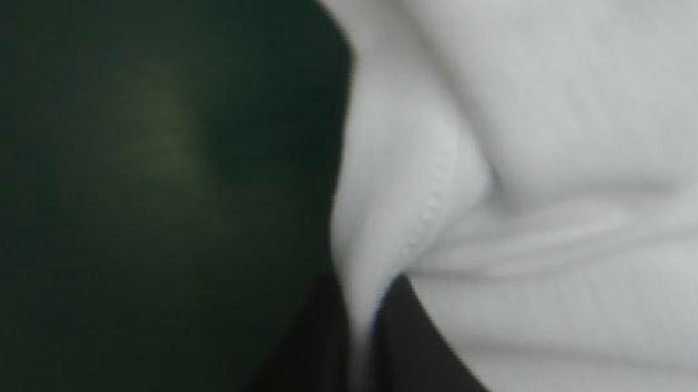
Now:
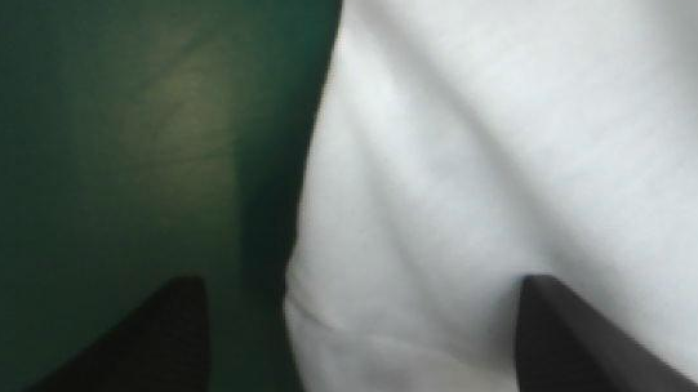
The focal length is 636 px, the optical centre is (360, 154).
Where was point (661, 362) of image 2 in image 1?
on the gripper
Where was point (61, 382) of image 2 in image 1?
on the gripper
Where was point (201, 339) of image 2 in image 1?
on the gripper
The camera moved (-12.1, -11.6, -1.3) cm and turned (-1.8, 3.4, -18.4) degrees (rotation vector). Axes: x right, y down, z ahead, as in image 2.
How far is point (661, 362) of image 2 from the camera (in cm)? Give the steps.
Same point in image 1: it moves with the camera, so can't triangulate
Estimated depth ≈ 8.7 cm
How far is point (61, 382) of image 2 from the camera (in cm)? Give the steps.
Same point in image 1: it moves with the camera, so can't triangulate
Estimated depth ≈ 8.1 cm
